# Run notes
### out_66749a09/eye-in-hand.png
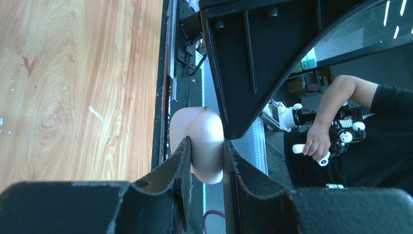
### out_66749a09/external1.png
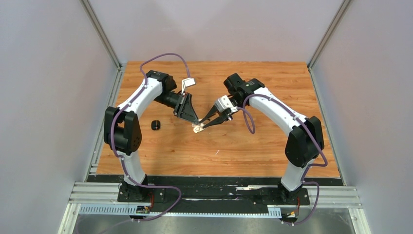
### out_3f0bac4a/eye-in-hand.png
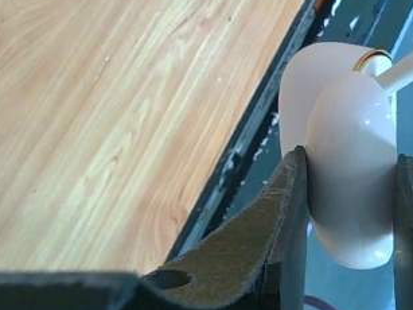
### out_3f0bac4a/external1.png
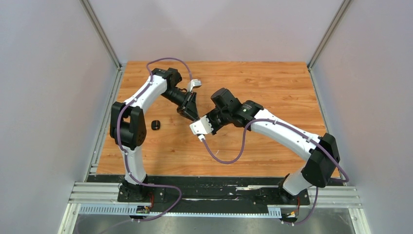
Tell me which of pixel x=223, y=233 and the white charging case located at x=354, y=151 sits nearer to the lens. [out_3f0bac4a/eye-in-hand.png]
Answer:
Pixel x=223, y=233
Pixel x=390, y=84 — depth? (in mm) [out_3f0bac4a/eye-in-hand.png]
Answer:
139 millimeters
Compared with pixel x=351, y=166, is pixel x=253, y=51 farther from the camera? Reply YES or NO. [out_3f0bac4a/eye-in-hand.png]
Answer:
YES
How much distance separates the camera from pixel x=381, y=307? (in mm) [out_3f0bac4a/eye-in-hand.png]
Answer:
768 millimeters
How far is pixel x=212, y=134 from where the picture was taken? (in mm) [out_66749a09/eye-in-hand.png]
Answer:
132 millimeters
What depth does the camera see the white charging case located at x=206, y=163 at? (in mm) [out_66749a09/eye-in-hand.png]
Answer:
135 millimeters
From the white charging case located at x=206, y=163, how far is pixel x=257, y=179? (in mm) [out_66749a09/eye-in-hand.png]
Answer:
57 millimeters
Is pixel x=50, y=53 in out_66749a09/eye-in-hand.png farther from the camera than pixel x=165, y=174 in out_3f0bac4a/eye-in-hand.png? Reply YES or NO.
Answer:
NO
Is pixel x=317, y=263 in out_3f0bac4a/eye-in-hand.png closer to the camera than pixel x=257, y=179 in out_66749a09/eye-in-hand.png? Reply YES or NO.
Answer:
NO
